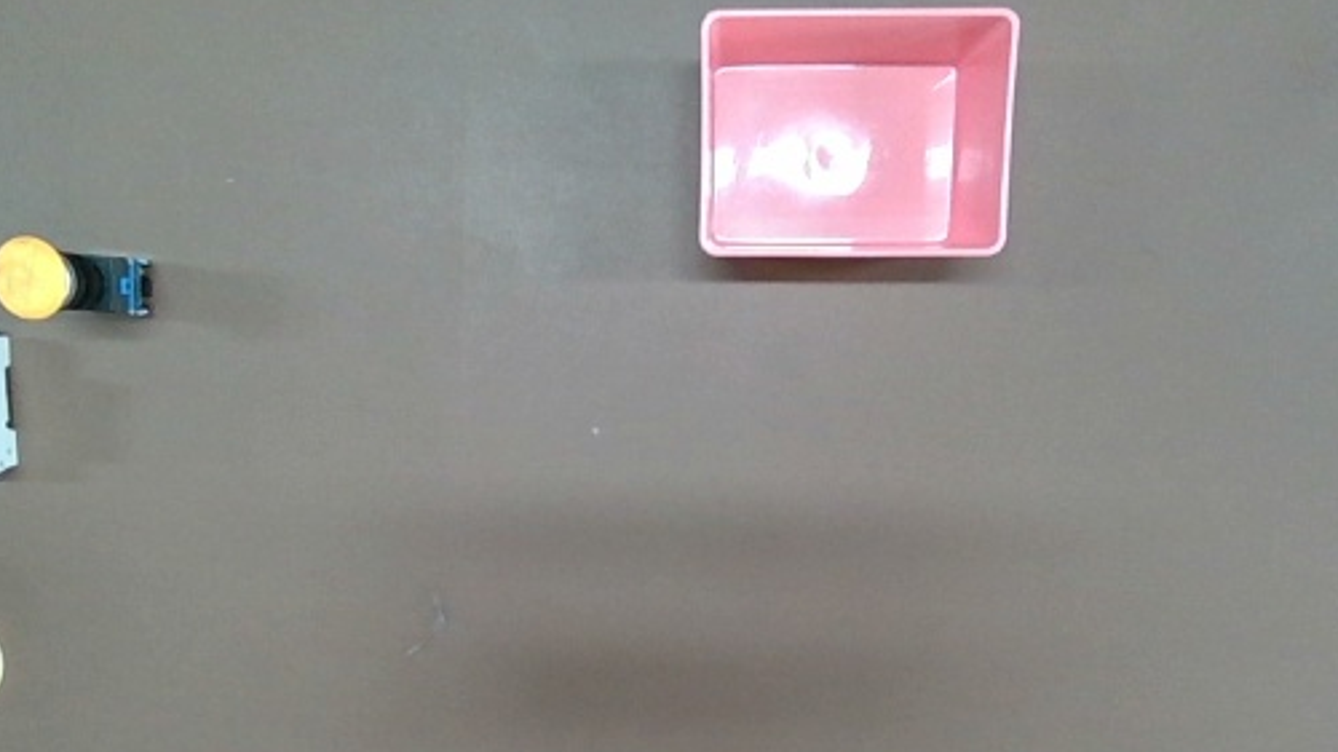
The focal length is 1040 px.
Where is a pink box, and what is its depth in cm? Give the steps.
Location: (854, 124)
Opposite edges: (705, 132), (1010, 132)
Apparent span = 1010 - 705 = 305 px
Actual span ≈ 15.4 cm
Depth = focal length · actual span / apparent span = 1040 · 15.4 / 305 = 52.5 cm
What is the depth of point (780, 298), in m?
0.564
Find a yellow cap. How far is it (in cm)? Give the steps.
Location: (28, 268)
Opposite edges: (0, 248), (61, 308)
Apparent span = √((61 - 0)² + (308 - 248)²) = 86 px
Actual span ≈ 4.0 cm
Depth = focal length · actual span / apparent span = 1040 · 4.0 / 86 = 48.4 cm
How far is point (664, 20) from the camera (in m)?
0.537
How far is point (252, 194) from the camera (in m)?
0.559
